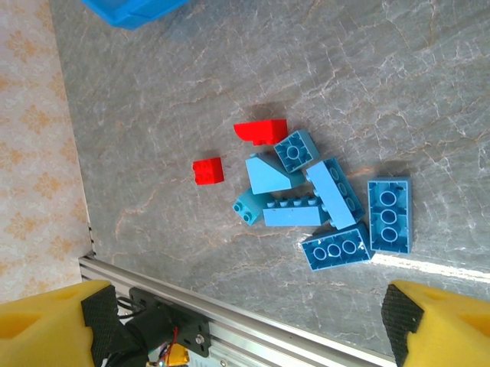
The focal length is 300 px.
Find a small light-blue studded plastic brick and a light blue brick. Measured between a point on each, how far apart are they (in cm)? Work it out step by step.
Small light-blue studded plastic brick: at (346, 246), depth ~ 28.4 cm
Light blue brick: at (325, 175), depth ~ 27.1 cm
Offset across the image ~ 7.1 cm
Depth offset = 28.4 - 27.1 = 1.3 cm
Distance = sqrt(offset across the image**2 + depth offset**2) = sqrt(7.1**2 + 1.3**2) = 7.2 cm
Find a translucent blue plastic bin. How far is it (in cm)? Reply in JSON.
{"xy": [128, 14], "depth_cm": 35.3}
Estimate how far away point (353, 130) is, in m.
0.279
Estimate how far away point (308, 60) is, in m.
0.292
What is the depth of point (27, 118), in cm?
60.7
